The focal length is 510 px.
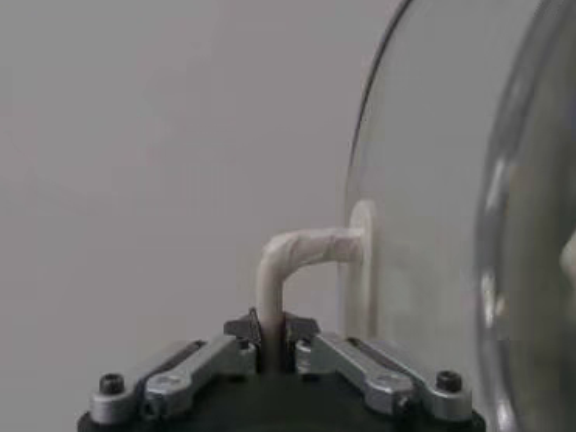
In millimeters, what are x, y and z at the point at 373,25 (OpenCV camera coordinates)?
(92, -208, 564)

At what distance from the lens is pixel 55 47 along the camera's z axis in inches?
20.82

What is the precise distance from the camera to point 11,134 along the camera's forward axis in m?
0.510

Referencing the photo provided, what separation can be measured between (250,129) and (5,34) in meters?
0.289

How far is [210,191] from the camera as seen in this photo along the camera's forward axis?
0.526 metres

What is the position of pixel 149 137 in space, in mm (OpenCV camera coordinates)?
(-147, -83, 527)

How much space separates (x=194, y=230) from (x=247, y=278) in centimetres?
7.3

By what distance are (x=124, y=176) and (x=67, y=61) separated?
144mm

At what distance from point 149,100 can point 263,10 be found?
0.161 m

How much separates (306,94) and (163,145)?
6.36 inches

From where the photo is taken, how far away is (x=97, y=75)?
1.739ft

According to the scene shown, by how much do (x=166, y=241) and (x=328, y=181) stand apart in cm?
17.8

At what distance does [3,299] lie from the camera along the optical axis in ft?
1.603

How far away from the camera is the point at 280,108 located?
0.545 meters

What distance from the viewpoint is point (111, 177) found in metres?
0.517

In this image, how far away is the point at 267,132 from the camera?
1.771ft

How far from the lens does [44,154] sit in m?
0.512

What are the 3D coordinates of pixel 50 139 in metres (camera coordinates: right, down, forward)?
(-0.251, -0.081, 0.515)
